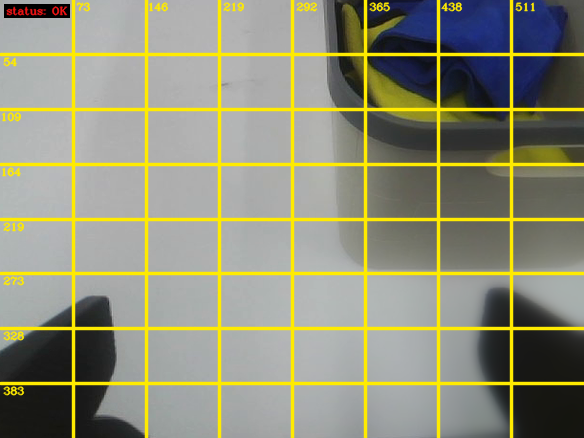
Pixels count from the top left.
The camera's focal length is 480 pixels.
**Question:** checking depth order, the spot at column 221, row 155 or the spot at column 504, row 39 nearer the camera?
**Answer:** the spot at column 504, row 39

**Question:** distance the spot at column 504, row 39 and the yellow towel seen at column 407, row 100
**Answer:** 9.4 cm

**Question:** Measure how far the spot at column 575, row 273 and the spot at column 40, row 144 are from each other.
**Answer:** 52.1 cm

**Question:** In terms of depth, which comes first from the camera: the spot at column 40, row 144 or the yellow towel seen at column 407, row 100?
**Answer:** the yellow towel seen at column 407, row 100

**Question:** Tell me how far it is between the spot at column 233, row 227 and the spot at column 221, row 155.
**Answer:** 8.4 cm

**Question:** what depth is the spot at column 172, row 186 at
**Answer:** 46.6 cm

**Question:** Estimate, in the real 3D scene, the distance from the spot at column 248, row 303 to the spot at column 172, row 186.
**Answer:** 14.3 cm

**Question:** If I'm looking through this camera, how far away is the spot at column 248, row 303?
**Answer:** 40.7 cm

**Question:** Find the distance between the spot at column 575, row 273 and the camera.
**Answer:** 41.4 cm

